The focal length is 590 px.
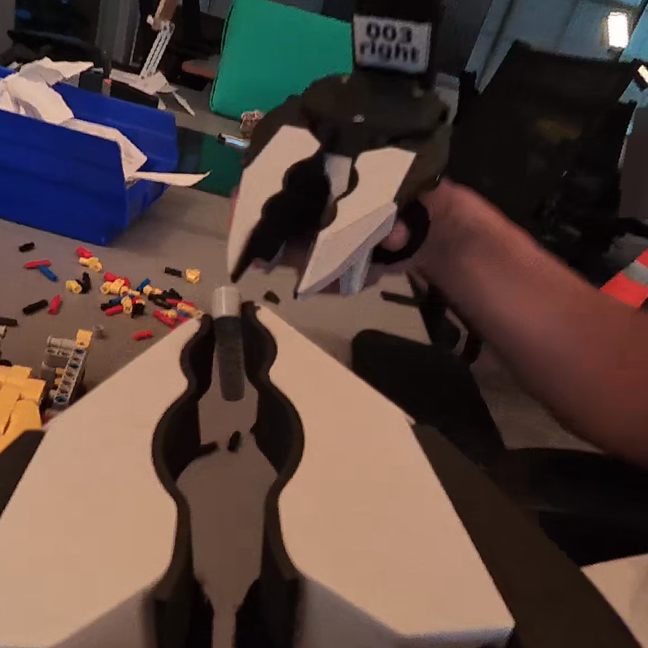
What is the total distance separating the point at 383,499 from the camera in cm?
8.3

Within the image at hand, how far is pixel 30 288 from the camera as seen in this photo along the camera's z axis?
1.417 feet

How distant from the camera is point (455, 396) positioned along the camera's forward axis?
45.0 cm

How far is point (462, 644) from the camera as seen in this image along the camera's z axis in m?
0.065

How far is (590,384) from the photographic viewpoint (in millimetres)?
425

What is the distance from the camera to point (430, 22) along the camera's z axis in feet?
0.994
